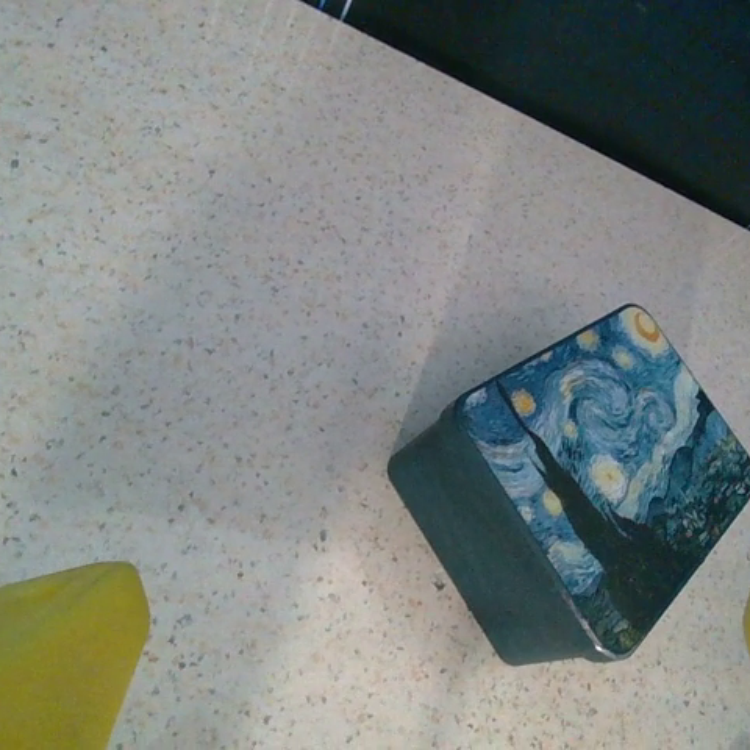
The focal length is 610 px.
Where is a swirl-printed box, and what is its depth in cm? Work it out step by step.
Location: (572, 488)
Endpoints: (508, 370), (661, 615)
Span in the image = sqrt((661 - 508)^2 + (615 - 370)^2) = 289 px
True span: about 12.8 cm
Depth = focal length * true span / span in the image = 610 * 12.8 / 289 = 27.0 cm
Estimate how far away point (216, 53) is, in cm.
39.5
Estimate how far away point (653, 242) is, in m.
0.564
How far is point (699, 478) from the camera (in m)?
0.320
